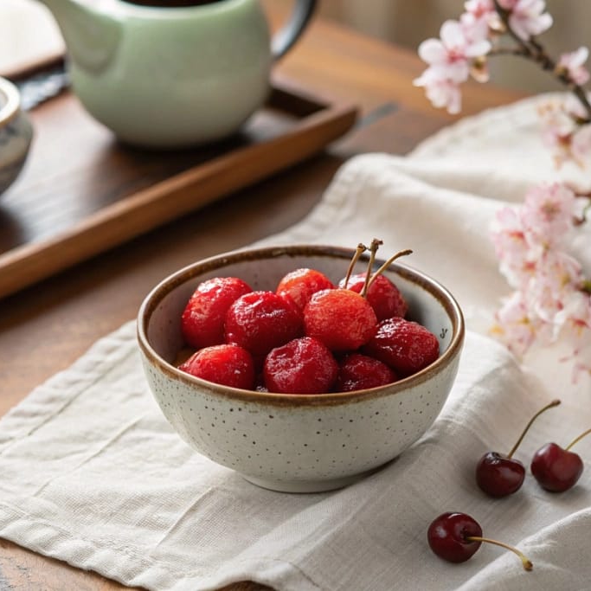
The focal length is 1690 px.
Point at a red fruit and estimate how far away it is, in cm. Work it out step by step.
Location: (462, 539)
Edges: (427, 529), (531, 561)
Size in pixels = √((531 - 427)² + (561 - 529)²) = 109 px
True size ≈ 4.3 cm
Depth = focal length × true size / size in pixels = 1690 × 4.3 / 109 = 66.7 cm
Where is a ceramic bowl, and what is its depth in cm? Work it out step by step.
Location: (297, 418)
Edges: (145, 368), (446, 397)
Size in pixels = √((446 - 145)² + (397 - 368)²) = 302 px
True size ≈ 12.2 cm
Depth = focal length × true size / size in pixels = 1690 × 12.2 / 302 = 68.3 cm
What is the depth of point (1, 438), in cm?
75.3
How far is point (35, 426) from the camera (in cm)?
76.4
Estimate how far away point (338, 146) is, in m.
1.07
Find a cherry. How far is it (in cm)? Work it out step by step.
Location: (341, 315)
Edges: (329, 348), (373, 240)
Size in pixels = √((373 - 329)² + (348 - 240)²) = 117 px
True size ≈ 4.8 cm
Depth = focal length × true size / size in pixels = 1690 × 4.8 / 117 = 69.3 cm
